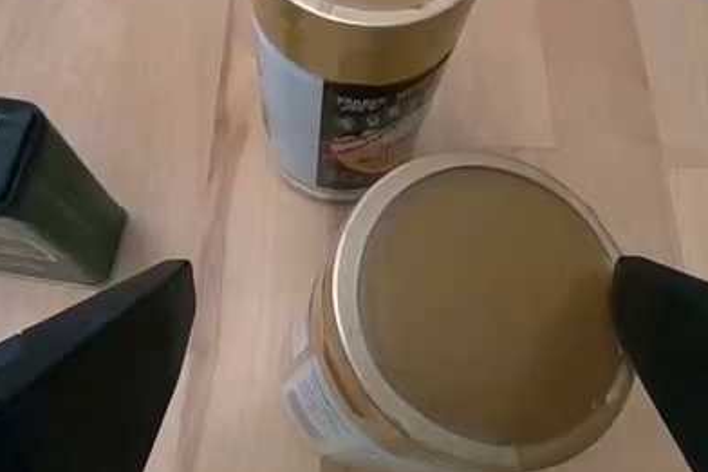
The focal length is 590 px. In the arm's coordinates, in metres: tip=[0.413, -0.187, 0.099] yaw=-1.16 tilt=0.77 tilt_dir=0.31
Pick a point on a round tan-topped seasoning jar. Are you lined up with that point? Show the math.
Round tan-topped seasoning jar: pixel (465, 375)
Where the gripper would land, going straight down: (396, 292)
Offset right in the picture ≈ 0.010 m
Offset up in the picture ≈ -0.015 m
Picture right, in the arm's axes = (cos(yaw), sin(yaw)) = (cos(-1.16), sin(-1.16)) = (0.399, -0.917)
Picture up, in the arm's axes = (-sin(yaw), cos(yaw)) = (0.917, 0.399)
Move = offset right · picture right + offset up · picture up = 0.010 · (0.399, -0.917) + (-0.015) · (0.917, 0.399) = (-0.010, -0.015) m
Goal = tip + move = (0.413, -0.187) + (-0.010, -0.015) = (0.403, -0.202) m
Distance to move = √((-0.010)² + (-0.015)²) = 0.018 m
Lined up (within 0.02 m)? 0.018 < 0.02, so yes
